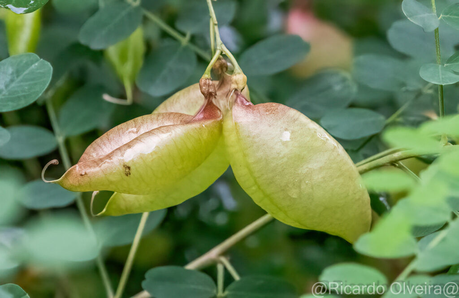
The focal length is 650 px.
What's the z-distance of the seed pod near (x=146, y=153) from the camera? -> Roughly 20.9 cm.
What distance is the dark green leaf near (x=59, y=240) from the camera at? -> Roughly 20.7 cm.
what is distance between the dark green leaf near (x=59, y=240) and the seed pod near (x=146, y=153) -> Roughly 3.9 cm.
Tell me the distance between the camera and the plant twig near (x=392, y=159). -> Roughly 22.0 cm.
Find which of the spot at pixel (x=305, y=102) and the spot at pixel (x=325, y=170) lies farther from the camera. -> The spot at pixel (x=305, y=102).
